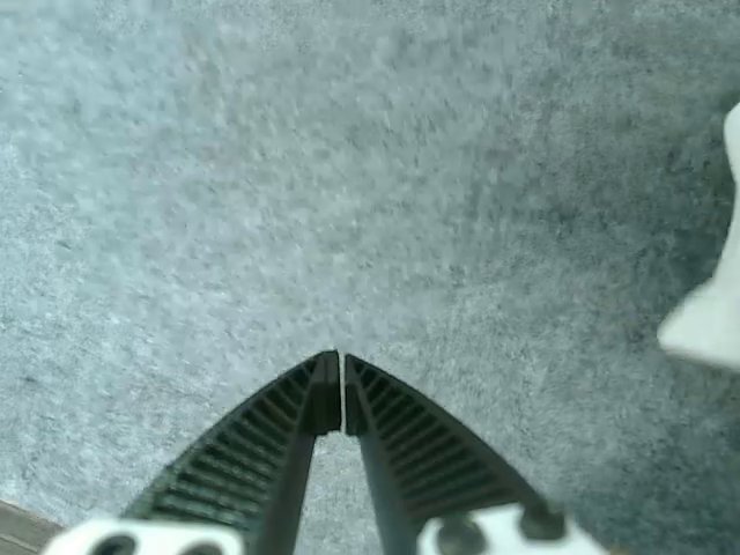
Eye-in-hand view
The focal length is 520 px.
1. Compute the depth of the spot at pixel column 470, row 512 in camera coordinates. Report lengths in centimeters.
I'd say 7.9 centimeters.
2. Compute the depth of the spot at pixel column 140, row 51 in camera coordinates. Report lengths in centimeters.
I'd say 27.7 centimeters.
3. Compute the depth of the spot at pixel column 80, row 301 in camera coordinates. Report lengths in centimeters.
I'd say 29.1 centimeters.
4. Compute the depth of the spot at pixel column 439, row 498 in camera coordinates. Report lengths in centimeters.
I'd say 8.4 centimeters.
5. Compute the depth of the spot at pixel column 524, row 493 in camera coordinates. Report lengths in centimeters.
I'd say 8.3 centimeters.
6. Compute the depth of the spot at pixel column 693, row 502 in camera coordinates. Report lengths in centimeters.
I'd say 24.5 centimeters.
